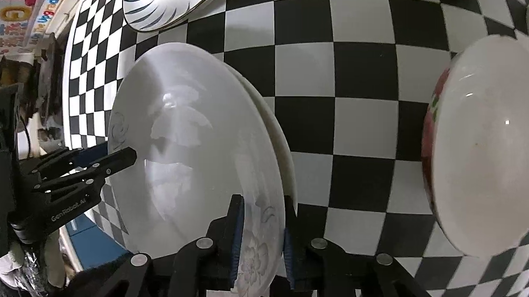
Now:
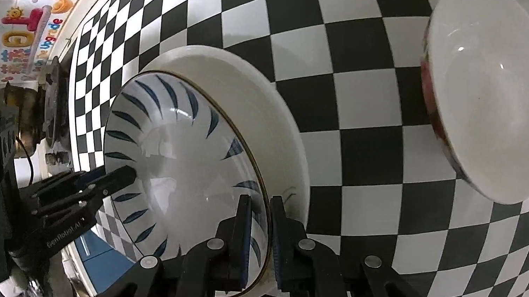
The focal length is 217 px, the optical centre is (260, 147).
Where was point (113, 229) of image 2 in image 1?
[103, 213]
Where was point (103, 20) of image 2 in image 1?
[103, 0]
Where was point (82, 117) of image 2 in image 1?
[76, 98]
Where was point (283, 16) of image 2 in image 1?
[291, 26]
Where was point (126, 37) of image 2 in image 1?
[125, 22]
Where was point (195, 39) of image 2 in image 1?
[195, 37]
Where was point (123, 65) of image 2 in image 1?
[119, 52]
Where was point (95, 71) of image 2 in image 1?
[91, 52]
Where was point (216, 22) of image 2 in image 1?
[218, 21]
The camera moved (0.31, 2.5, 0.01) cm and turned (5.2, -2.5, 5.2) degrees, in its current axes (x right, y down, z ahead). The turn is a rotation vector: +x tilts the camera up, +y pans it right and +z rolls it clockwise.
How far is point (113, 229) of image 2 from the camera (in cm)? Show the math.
In image 1: (103, 213)
Lens distortion: too large to triangulate
Depth ≈ 31.3 cm
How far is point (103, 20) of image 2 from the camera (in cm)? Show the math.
In image 1: (103, 0)
Lens distortion: too large to triangulate
Depth ≈ 28.1 cm
